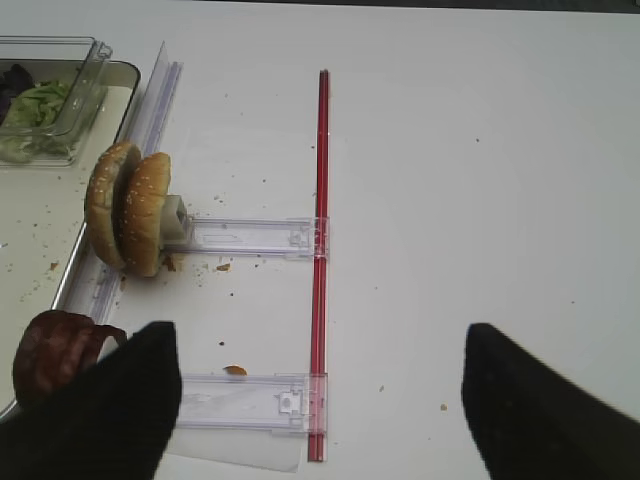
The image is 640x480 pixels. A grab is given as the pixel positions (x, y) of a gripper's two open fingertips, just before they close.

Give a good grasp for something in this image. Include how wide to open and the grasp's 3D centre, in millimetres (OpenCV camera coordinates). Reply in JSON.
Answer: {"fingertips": [[83, 239], [176, 159]], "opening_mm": 90, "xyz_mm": [-137, -20, 353]}

